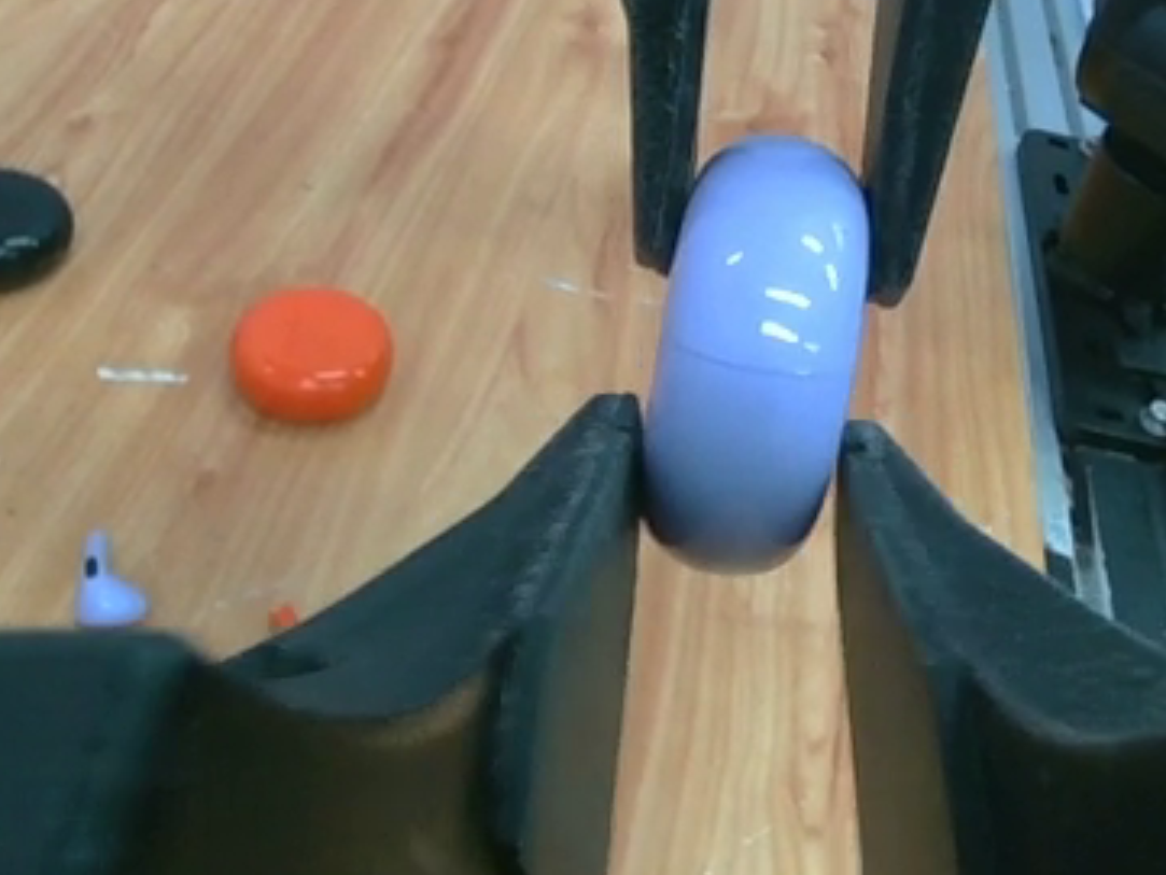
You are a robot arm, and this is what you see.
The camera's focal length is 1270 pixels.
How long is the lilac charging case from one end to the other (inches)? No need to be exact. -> 2 inches.
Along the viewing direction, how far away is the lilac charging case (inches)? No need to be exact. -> 5 inches.
